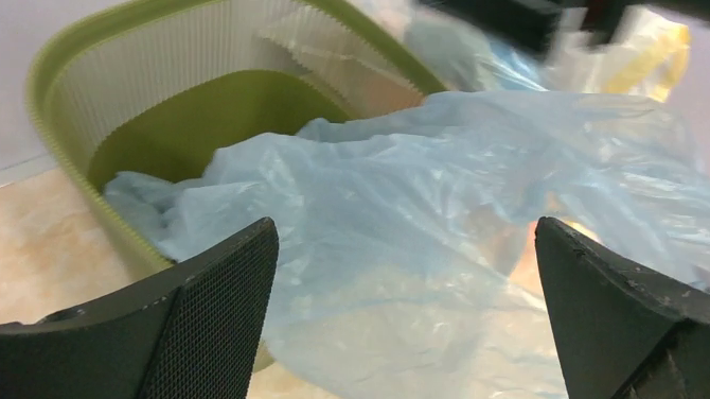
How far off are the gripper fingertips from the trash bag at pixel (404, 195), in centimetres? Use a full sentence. The separation between the fingertips and the trash bag at pixel (404, 195) measures 7.6 cm.
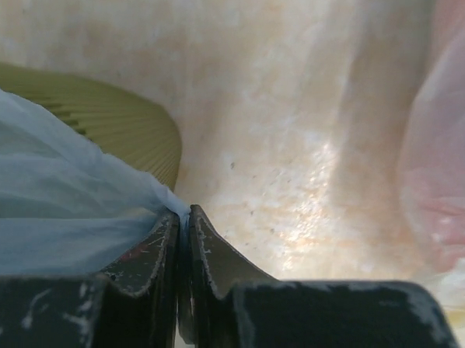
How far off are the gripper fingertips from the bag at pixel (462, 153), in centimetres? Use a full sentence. The separation between the fingertips and the bag at pixel (462, 153) measures 16.0 cm.
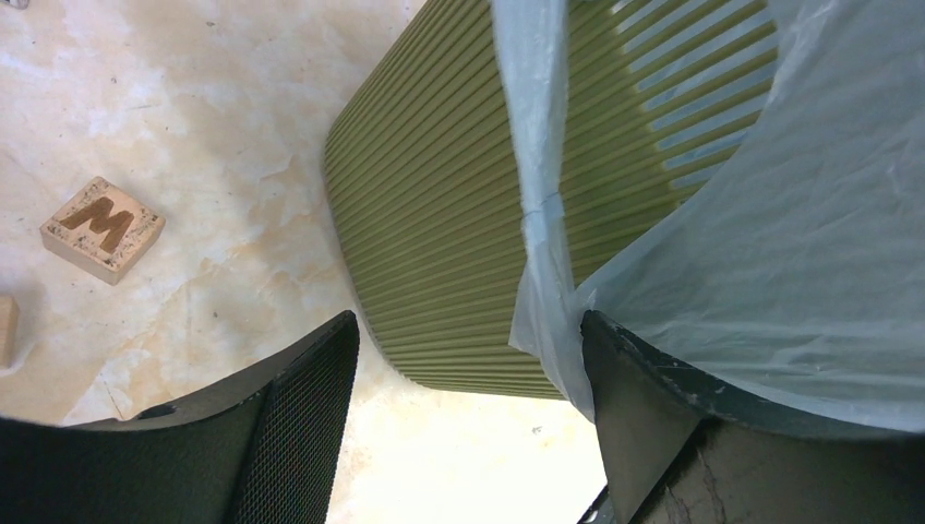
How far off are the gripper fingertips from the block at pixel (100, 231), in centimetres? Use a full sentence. The separation between the fingertips and the block at pixel (100, 231) measures 15.5 cm.
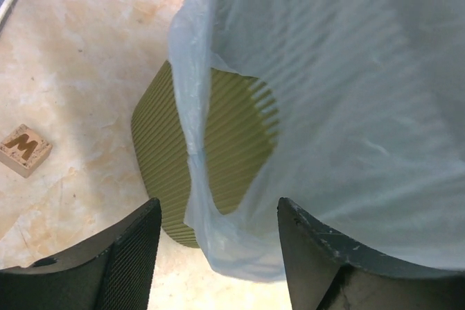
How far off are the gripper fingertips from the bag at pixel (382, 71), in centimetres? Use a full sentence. The separation between the fingertips and the bag at pixel (382, 71) measures 9.3 cm.
